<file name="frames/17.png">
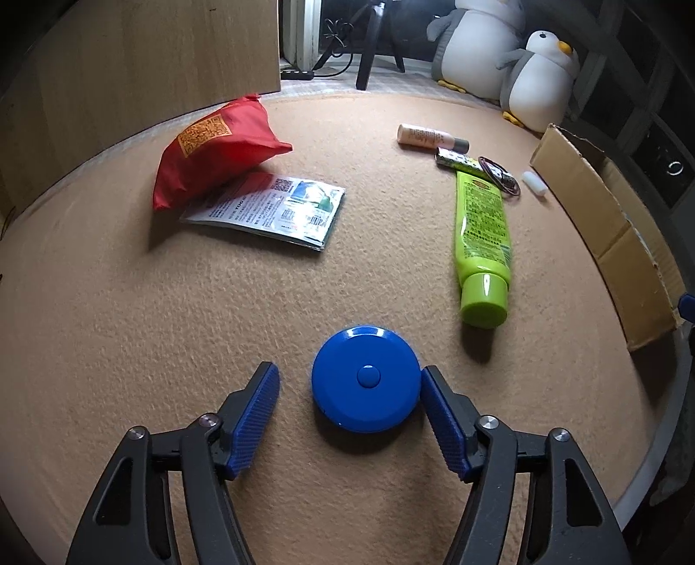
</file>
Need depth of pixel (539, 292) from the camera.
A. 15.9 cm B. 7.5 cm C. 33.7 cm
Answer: A.
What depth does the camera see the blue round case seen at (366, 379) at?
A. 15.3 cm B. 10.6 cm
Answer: B.
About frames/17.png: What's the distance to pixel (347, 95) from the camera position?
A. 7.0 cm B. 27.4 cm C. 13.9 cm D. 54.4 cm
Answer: B.
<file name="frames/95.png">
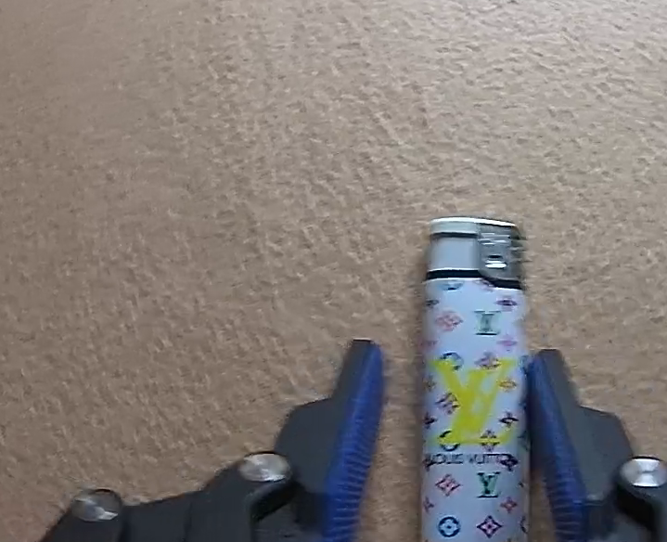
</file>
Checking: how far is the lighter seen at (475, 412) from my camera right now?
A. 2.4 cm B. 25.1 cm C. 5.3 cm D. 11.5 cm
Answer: D.
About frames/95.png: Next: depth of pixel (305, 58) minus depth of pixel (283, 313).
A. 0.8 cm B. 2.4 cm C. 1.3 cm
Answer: B.
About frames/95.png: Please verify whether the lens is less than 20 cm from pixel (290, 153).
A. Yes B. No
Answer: A.
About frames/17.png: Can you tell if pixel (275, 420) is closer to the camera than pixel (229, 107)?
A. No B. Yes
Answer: B.
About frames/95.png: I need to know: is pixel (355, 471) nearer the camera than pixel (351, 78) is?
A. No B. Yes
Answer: B.
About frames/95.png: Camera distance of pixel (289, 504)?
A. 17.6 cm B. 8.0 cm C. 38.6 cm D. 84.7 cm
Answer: B.
